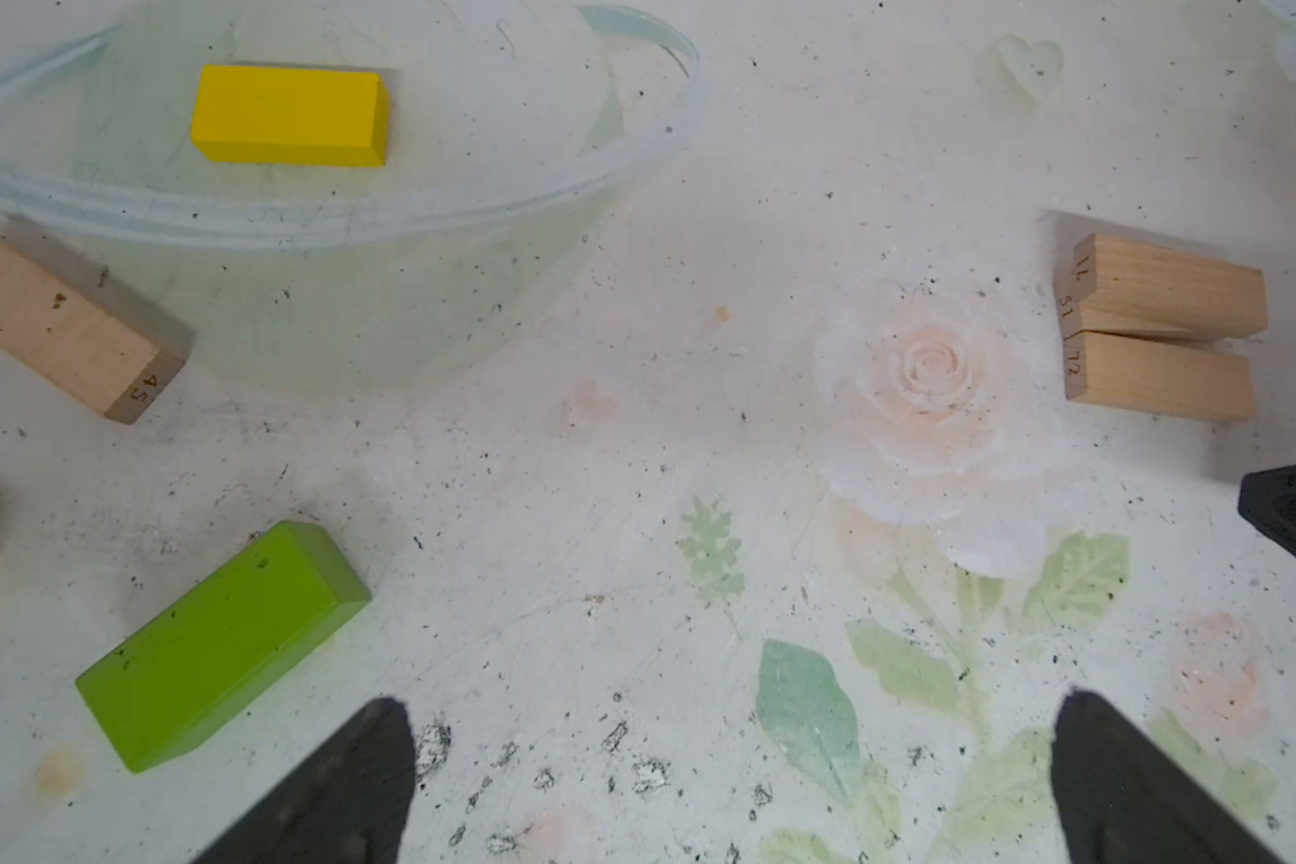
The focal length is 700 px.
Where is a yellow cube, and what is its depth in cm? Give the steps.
Location: (273, 114)
Edges: (288, 162), (291, 68)
Size in the image = sqrt((291 - 288)^2 + (162 - 68)^2) = 94 px
Physical size: about 3.3 cm
Distance from the camera = focal length * physical size / size in the image = 700 * 3.3 / 94 = 24.6 cm
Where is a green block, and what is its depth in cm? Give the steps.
Location: (197, 664)
Edges: (184, 595), (260, 693)
Size in the image = sqrt((260 - 184)^2 + (693 - 595)^2) = 124 px
Physical size: about 3.3 cm
Distance from the camera = focal length * physical size / size in the image = 700 * 3.3 / 124 = 18.6 cm
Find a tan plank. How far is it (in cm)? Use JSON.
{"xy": [45, 322], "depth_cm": 22.4}
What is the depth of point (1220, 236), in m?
0.325
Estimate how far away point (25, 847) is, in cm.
19.9
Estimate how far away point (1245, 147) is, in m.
0.343
